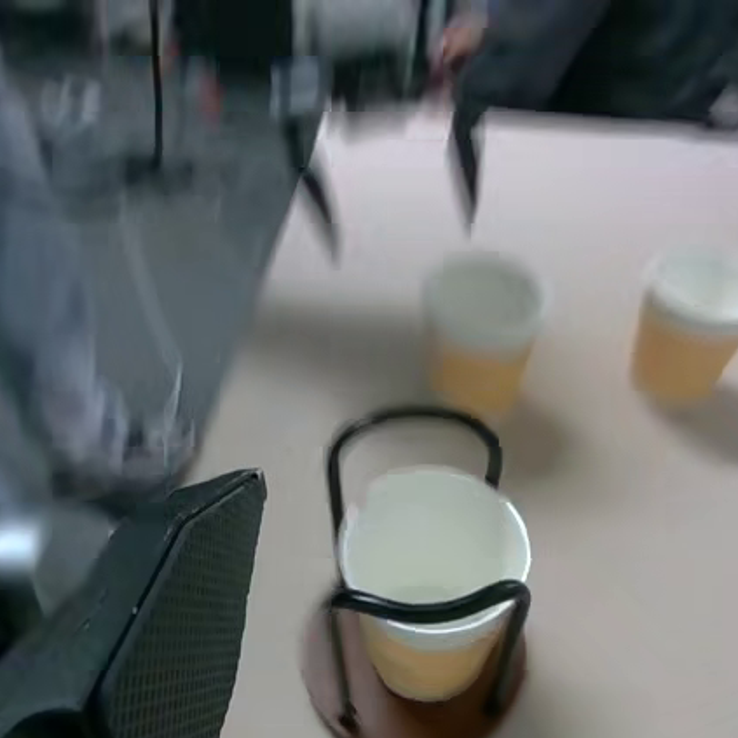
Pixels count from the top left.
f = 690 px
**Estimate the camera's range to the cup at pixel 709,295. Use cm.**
Approximately 43.7 centimeters.

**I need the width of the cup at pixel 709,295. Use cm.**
Approximately 6.6 centimeters.

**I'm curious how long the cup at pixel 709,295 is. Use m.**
Approximately 0.101 meters.

